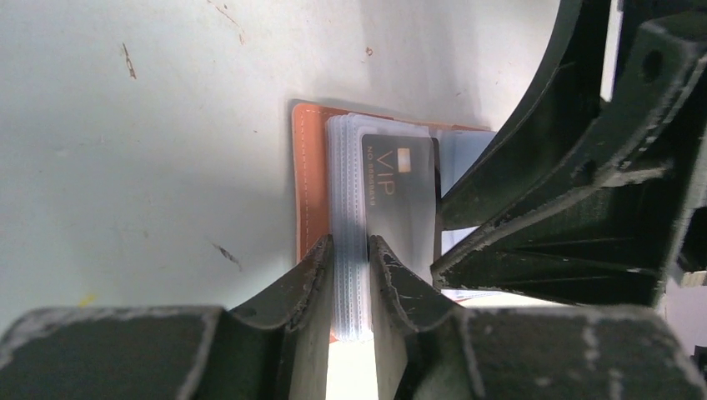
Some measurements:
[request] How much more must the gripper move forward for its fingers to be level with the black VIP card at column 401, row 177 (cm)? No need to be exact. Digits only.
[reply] 3
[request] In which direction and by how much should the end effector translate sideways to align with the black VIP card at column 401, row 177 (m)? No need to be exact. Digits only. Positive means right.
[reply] +0.02
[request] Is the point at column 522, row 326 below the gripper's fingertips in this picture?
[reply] yes
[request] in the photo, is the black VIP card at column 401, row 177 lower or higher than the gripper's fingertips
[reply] higher
